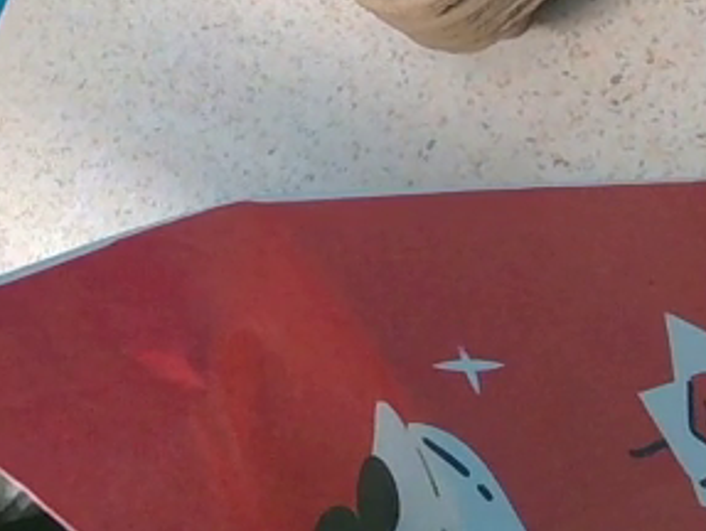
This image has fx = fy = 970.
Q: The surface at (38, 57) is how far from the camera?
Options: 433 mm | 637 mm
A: 637 mm
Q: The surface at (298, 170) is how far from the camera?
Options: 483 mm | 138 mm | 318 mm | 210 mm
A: 483 mm
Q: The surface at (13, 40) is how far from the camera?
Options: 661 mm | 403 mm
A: 661 mm
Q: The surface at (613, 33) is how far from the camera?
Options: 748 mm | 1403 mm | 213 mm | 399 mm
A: 399 mm
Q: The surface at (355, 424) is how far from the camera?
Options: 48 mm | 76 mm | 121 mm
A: 121 mm
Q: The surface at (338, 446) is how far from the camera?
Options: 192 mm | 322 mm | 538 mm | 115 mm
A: 115 mm
